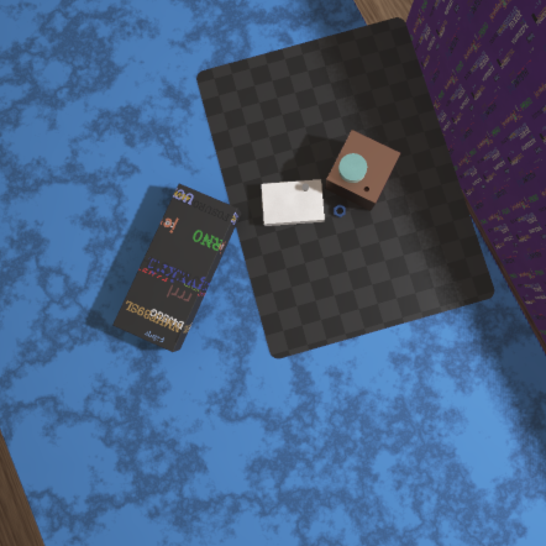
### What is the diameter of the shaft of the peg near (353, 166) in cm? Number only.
3

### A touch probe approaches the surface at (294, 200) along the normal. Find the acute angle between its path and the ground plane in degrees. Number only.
90

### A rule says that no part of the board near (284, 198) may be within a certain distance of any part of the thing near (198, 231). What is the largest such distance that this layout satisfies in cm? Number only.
3

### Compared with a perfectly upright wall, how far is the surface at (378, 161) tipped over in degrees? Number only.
90

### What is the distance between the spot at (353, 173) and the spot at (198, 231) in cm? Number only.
18

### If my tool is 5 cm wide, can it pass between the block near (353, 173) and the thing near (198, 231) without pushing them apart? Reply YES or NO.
YES

